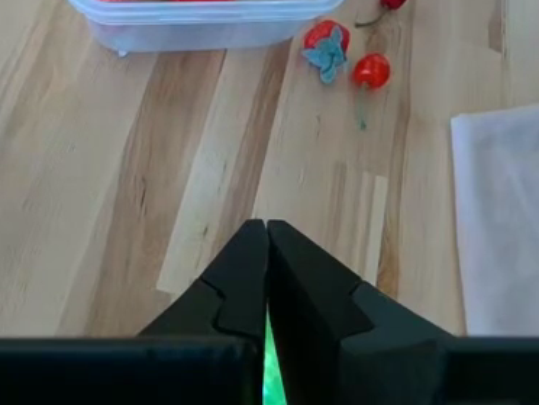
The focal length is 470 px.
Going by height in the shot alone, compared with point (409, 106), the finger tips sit lower.
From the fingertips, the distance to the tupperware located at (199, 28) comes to 8.0 inches.
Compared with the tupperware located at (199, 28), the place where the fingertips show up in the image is lower.
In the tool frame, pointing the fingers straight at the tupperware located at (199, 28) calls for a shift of 1.2 inches left and 1.4 inches up.
